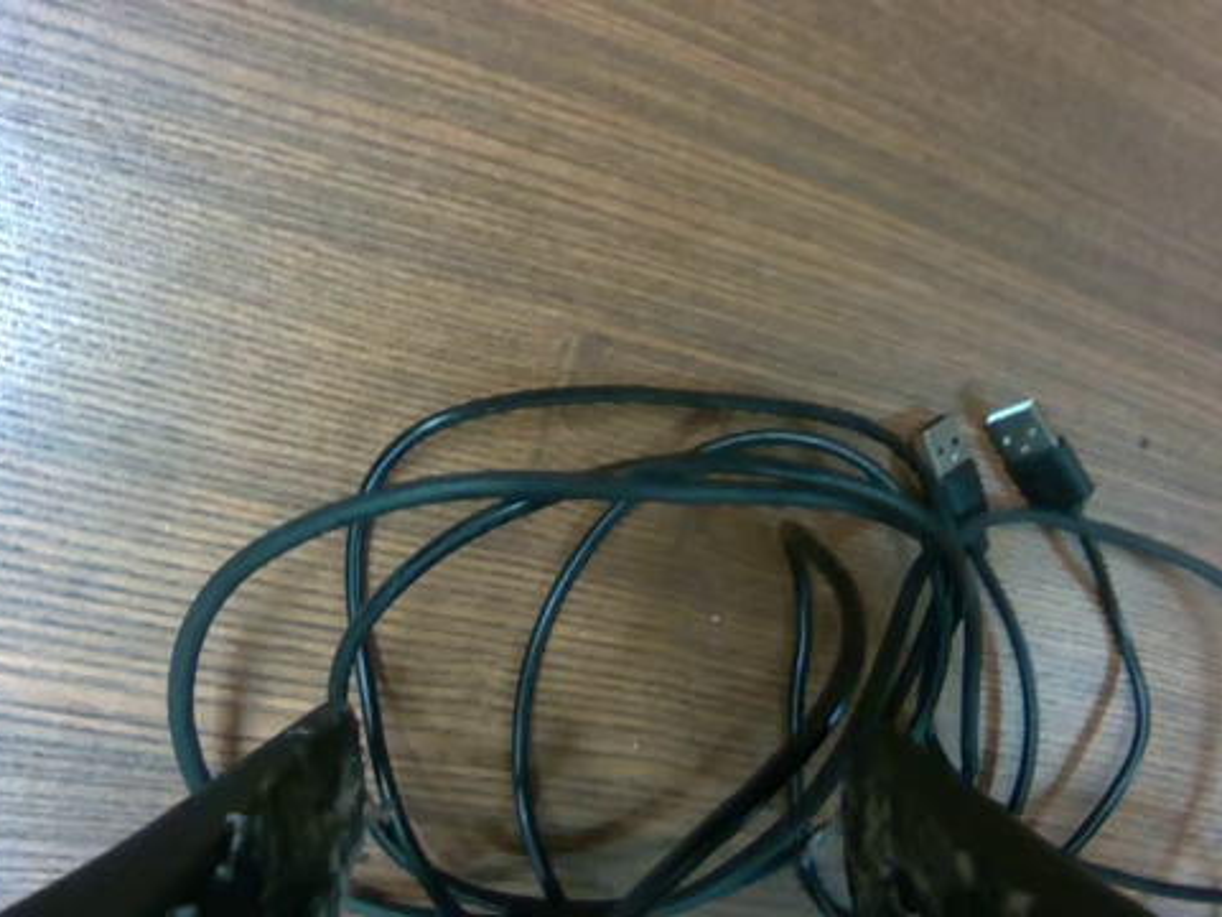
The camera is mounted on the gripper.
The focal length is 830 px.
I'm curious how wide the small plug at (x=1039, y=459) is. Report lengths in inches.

0.6

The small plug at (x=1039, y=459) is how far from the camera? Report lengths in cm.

20.4

